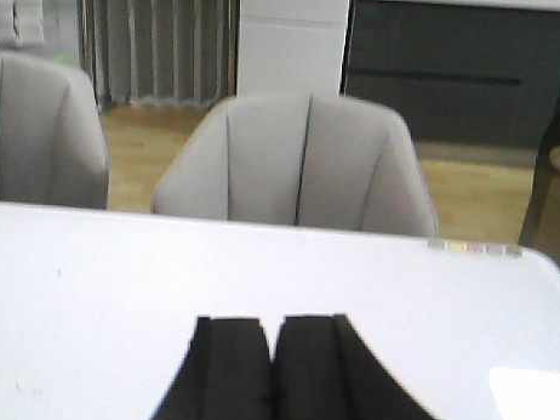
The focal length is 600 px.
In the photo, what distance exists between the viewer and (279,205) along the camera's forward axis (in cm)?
108.1

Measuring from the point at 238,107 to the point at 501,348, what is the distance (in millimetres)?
602

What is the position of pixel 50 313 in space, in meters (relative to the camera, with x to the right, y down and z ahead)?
(-0.264, 0.119, 0.683)

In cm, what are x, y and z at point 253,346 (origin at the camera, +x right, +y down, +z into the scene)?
(-0.5, 2.4, 10.6)

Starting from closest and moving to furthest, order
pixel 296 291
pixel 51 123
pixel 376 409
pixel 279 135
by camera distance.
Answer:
pixel 376 409
pixel 296 291
pixel 279 135
pixel 51 123

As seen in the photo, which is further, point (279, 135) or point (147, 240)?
point (279, 135)

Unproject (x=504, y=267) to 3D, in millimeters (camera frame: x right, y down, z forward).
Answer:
(316, 81, 856)

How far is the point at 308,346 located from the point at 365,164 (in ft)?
3.054

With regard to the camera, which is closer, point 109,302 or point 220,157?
point 109,302

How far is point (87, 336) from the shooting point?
0.651 m

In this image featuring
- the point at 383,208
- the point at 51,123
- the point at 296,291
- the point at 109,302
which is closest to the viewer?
the point at 109,302

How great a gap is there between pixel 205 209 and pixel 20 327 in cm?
43.2

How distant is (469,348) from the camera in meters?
0.682

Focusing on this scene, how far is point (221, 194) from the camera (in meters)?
1.056

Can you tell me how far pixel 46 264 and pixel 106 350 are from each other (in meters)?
0.203

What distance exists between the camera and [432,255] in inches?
34.25

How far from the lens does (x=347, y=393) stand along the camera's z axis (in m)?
0.093

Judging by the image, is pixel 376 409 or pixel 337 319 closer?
pixel 376 409

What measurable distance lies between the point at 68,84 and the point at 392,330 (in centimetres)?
81.8

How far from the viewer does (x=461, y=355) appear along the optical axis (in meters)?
0.672

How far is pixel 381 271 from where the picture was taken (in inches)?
32.33

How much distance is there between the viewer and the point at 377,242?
35.29 inches

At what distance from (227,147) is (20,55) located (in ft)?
1.689
